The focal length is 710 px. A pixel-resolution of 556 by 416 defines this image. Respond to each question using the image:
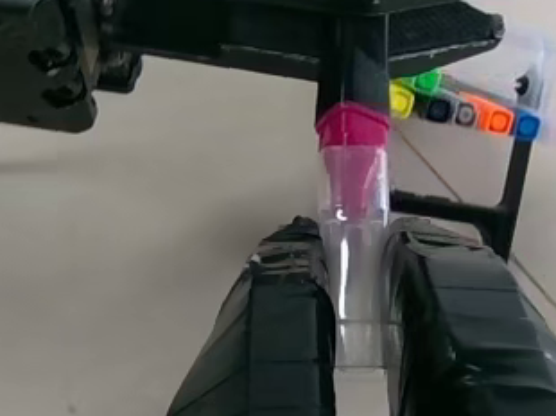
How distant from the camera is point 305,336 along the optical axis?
0.225 feet

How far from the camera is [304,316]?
7.1cm

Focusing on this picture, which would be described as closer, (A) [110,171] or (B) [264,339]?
(B) [264,339]

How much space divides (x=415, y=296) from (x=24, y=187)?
0.237 metres

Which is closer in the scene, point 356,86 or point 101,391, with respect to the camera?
point 356,86

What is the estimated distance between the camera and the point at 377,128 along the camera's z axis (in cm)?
10.6

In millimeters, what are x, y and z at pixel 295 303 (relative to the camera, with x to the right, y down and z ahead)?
(2, 10, 74)

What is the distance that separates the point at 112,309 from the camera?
255mm

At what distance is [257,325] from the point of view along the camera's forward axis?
0.231 feet

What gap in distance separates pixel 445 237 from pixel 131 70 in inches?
3.39

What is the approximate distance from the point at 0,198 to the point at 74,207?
0.092 feet

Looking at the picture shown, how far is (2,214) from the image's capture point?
27.1 centimetres

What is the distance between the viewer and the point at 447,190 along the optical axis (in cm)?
34.1

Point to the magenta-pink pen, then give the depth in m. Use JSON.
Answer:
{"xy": [356, 144], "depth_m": 0.104}

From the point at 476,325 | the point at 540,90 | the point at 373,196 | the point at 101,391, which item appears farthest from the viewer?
the point at 540,90

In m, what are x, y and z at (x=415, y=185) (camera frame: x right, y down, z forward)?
(0.066, -0.011, 0.339)

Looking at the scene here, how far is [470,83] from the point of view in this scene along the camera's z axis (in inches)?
10.95

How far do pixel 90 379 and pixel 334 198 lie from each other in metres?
0.161
